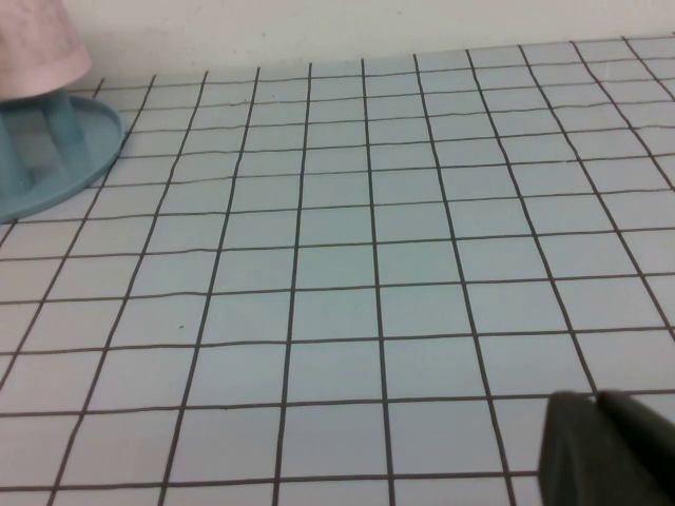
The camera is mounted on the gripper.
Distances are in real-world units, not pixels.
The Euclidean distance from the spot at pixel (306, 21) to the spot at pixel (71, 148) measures 21cm.
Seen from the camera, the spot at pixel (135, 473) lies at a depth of 26cm.
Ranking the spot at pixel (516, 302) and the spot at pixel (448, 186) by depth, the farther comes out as the spot at pixel (448, 186).
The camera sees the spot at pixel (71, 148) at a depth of 44cm.
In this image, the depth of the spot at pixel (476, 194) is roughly 38cm.
